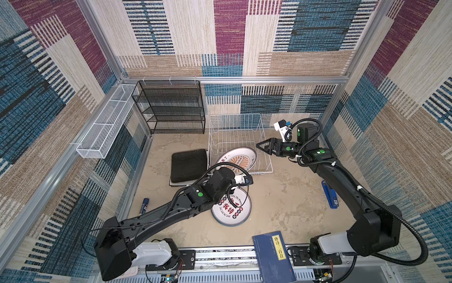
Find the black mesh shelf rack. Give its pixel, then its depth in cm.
(168, 107), 111.4 cm
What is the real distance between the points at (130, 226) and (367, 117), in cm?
103.5
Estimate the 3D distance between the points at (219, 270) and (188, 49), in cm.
98.5
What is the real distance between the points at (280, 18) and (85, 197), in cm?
108.5
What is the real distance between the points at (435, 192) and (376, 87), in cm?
45.9
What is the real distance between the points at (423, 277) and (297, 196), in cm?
48.4
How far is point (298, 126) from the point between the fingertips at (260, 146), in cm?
18.8
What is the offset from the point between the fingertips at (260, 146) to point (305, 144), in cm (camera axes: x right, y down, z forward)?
12.2, -0.6, -16.6
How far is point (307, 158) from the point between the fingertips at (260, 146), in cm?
22.6
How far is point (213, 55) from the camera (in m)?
0.872
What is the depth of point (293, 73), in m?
0.960
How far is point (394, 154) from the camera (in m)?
0.710
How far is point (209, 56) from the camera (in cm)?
87.8
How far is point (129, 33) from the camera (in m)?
0.791
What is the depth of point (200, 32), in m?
0.790
